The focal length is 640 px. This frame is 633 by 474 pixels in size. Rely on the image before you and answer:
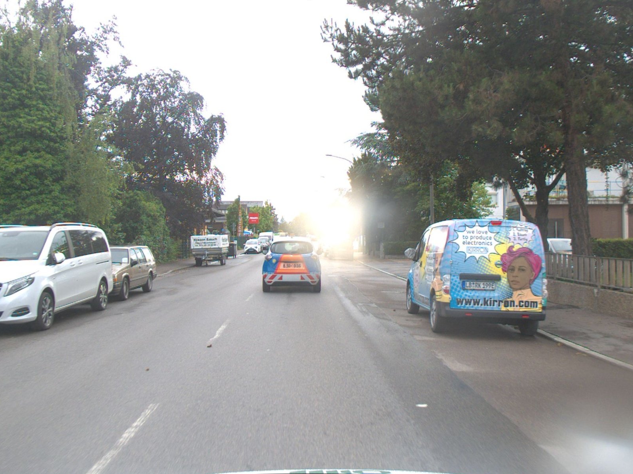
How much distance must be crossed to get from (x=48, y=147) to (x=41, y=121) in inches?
34.3

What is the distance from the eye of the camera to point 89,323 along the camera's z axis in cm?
1200

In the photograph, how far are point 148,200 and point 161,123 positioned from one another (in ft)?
28.8

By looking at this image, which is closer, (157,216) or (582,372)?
(582,372)

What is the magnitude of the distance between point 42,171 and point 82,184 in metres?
1.28

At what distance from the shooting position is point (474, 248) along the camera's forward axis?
1018cm

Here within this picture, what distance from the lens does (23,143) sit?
822 inches

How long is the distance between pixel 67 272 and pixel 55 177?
33.5 ft

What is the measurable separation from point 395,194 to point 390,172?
3.22m

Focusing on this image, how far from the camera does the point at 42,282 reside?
1127cm

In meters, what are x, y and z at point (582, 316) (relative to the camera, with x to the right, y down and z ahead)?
(4.93, 1.42, 11.92)

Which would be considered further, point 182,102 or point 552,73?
point 182,102

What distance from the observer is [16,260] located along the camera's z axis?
11333mm

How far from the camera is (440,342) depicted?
939 centimetres

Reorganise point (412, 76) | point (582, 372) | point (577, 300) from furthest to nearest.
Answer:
point (577, 300) → point (412, 76) → point (582, 372)

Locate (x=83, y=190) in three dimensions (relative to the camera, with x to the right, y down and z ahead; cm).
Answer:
(-797, -151, 2175)

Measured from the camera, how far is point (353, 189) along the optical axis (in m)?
50.8

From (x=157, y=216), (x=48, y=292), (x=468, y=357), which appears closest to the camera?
(x=468, y=357)

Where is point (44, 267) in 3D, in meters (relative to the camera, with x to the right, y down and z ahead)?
(-4.93, 0.53, 11.54)

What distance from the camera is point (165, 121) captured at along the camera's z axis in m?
44.8

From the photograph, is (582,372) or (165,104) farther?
(165,104)

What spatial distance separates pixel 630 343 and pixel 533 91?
5838mm

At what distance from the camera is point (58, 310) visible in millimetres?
12124
